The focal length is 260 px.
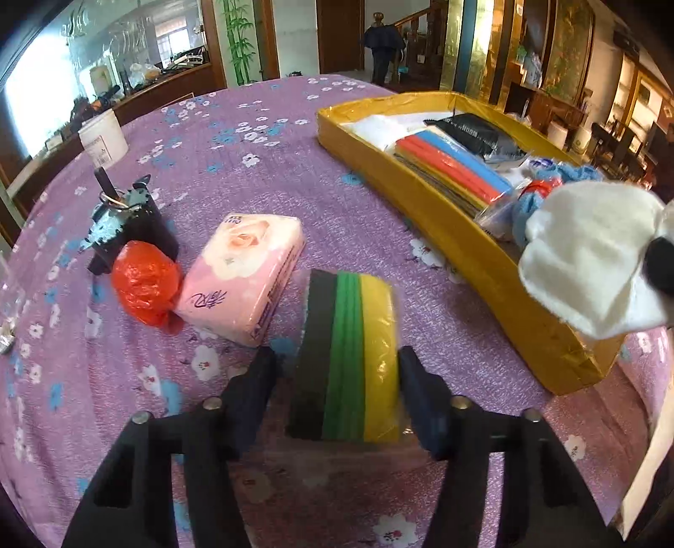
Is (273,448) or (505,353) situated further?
(505,353)

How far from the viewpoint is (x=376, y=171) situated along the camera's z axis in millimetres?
185

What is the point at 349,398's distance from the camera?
0.096m

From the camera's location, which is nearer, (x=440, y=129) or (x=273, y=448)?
(x=273, y=448)

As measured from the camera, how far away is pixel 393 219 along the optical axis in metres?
0.184

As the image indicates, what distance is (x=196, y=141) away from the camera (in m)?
0.303

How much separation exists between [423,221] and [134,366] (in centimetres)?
21.0

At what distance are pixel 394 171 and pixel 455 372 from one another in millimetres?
132

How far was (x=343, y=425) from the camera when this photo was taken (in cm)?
9.1

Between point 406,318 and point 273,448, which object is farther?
point 406,318

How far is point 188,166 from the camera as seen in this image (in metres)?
0.253

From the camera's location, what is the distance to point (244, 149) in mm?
262

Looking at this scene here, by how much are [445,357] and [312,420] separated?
0.076 metres

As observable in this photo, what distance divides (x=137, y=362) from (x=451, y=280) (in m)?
0.205

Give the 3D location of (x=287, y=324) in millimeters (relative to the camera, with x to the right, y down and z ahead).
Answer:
(-26, 22, 138)

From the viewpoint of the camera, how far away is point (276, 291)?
137 mm

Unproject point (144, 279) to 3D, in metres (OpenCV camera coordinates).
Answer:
(-0.091, -0.002, 0.098)

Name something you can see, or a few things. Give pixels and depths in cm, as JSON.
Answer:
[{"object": "red bag ball", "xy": [145, 287], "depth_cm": 9.9}, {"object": "sponge pack", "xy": [350, 350], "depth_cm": 10.7}, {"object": "black motor", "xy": [127, 219], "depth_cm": 11.8}]
